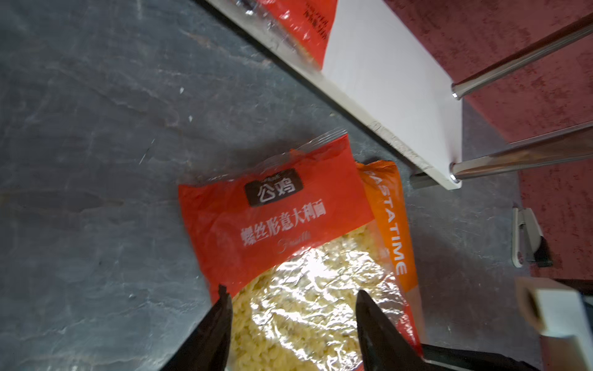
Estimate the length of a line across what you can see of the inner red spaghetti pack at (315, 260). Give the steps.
Physical size ≈ 17.1 cm
Edges: (210, 294), (382, 239)
Size in the image = sqrt((382 - 210)^2 + (294 - 239)^2) = 181 px
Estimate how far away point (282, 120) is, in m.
0.266
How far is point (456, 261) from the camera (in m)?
0.395
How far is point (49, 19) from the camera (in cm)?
17.5
